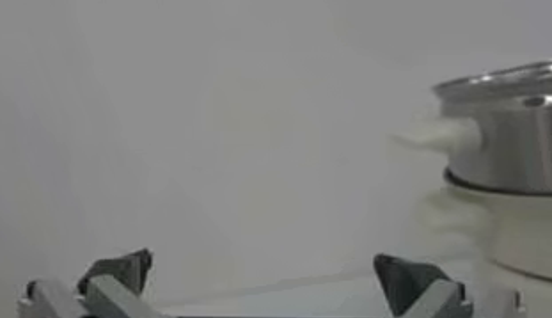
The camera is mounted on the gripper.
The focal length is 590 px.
Operator: Checking: how far is point (50, 208) from my camera right now?
Robot: 73.3 cm
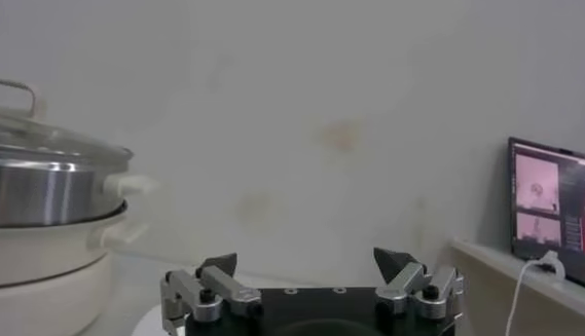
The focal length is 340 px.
Operator: Checking: how far is point (477, 180) from my camera right now?
Robot: 75.1 cm
